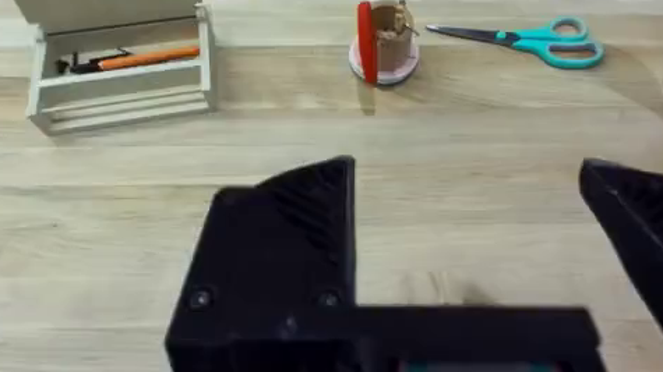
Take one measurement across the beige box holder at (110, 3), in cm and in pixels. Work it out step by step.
Physical size ≈ 18.9 cm
Edge pixels: (36, 33), (208, 8)
Size in the image = sqrt((208 - 36)^2 + (33 - 8)^2) = 174 px
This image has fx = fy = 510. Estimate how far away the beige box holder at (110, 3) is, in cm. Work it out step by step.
Depth = focal length * physical size / size in the image = 510 * 18.9 / 174 = 55.4 cm
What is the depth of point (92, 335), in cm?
44.6
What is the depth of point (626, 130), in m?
0.558
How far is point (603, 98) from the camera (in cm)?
58.0
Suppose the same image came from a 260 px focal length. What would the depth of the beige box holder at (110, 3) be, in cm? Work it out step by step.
Depth = focal length * physical size / size in the image = 260 * 18.9 / 174 = 28.2 cm
